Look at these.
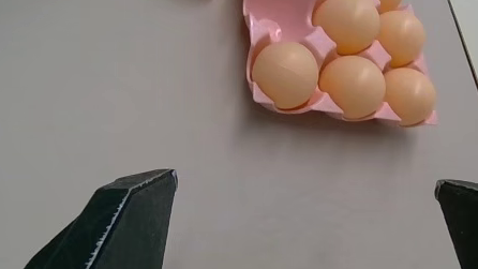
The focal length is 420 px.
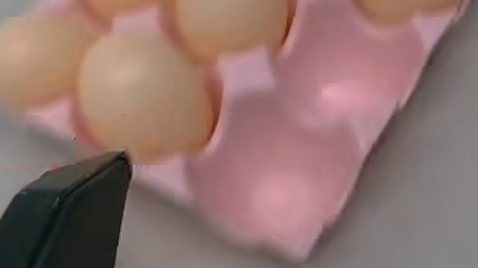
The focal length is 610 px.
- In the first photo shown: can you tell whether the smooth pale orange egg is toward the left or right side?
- Right
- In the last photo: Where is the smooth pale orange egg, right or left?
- Left
